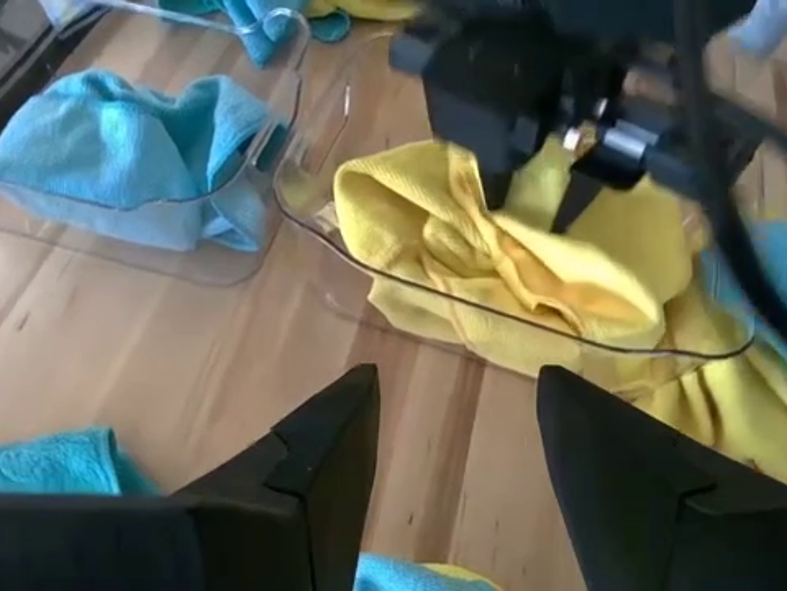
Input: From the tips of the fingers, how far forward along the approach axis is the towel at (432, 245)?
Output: Something like 8.6 in.
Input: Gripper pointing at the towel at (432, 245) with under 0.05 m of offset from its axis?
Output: yes
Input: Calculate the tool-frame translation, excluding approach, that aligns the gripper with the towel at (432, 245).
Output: Move 0.1 in to the left and 0.9 in down.
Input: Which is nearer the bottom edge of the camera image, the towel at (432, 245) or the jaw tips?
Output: The jaw tips are closer to the bottom edge than the towel at (432, 245).
